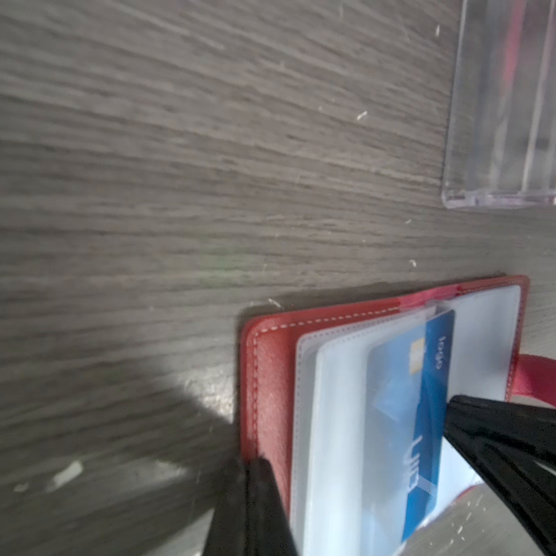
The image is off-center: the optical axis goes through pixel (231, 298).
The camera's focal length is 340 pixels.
From the spot where the gripper fingertips meet, where is the blue credit card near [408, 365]? I want three numbers in centimetres, along the camera axes x right, y down, z forward.
6.1, -2.6, 2.7
